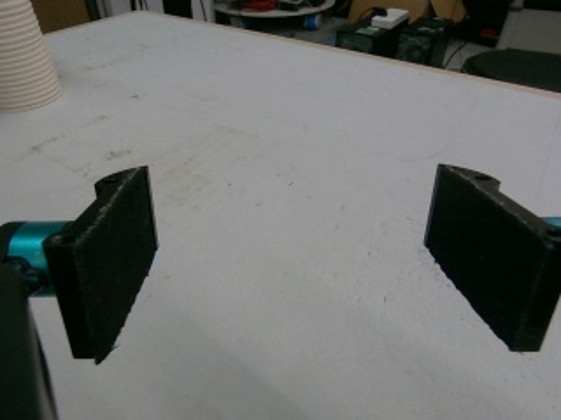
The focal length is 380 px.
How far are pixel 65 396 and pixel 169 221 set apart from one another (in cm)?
11.5

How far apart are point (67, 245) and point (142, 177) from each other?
0.04m

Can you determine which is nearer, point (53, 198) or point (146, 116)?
point (53, 198)

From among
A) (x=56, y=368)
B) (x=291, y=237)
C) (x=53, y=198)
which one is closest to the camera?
(x=56, y=368)

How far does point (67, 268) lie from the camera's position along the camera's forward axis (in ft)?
0.22

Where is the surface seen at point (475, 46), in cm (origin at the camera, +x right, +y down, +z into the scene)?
(119.5, -100.6, 238.2)

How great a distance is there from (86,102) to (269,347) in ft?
1.09

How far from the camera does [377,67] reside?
458 mm

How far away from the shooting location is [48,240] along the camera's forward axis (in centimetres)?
6.9

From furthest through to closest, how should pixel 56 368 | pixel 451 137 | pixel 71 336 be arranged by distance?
pixel 451 137
pixel 56 368
pixel 71 336

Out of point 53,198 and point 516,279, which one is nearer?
point 516,279

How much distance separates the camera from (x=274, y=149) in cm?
31.3

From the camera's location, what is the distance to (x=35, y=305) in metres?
0.19

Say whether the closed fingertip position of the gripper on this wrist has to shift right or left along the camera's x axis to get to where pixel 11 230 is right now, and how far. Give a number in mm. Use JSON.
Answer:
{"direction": "left", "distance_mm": 62}

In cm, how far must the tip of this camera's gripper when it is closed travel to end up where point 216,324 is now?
9.7

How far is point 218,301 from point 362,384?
8.0 centimetres

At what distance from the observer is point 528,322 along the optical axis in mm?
79

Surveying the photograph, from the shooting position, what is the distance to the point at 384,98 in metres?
0.39

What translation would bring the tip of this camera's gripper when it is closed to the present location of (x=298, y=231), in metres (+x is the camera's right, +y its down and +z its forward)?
(0.008, 0.007, 0.127)

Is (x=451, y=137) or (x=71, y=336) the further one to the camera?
(x=451, y=137)

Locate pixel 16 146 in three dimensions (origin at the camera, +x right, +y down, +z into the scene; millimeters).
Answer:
(-228, -55, 316)

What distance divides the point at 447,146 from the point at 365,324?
195mm

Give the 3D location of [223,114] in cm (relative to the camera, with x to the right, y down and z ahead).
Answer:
(-5.5, -9.2, 36.3)

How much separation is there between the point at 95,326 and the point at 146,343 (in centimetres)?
11.6

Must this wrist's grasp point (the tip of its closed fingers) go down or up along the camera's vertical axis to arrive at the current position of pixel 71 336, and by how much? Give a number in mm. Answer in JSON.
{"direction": "down", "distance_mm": 19}

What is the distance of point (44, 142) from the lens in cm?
32.1

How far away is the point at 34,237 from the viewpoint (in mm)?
78
